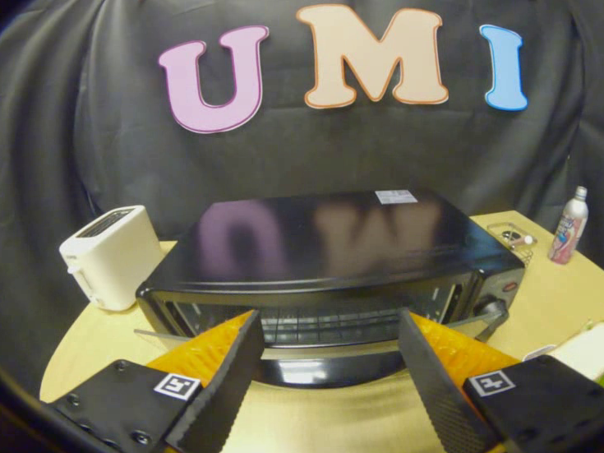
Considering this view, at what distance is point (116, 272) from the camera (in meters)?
0.398

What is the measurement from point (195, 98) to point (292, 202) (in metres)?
0.418

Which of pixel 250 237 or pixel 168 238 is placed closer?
pixel 250 237

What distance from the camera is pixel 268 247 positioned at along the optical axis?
271mm

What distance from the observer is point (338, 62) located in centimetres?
48.0

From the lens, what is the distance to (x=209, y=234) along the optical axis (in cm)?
31.3

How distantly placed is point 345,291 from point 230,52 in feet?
2.004

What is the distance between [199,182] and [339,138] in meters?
0.369

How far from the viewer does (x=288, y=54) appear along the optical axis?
0.476 meters

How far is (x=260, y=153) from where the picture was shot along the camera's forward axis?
0.605 metres

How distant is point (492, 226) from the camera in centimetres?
59.4

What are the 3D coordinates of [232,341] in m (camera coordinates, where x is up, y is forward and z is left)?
(-0.063, 0.115, 0.034)

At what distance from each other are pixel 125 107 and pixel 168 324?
0.661 m

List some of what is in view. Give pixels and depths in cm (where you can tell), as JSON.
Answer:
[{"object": "round wooden table", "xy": [560, 294]}, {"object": "small clear container", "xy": [514, 237]}, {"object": "black toaster oven", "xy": [330, 245], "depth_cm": 26.2}, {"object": "white pop-up toaster", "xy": [112, 257], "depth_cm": 39.3}]

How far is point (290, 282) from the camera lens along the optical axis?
0.701 feet

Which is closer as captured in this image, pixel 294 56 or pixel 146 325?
pixel 146 325

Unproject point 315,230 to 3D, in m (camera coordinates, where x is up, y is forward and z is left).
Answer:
(-0.005, 0.296, -0.014)

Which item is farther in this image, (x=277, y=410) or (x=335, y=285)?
(x=277, y=410)
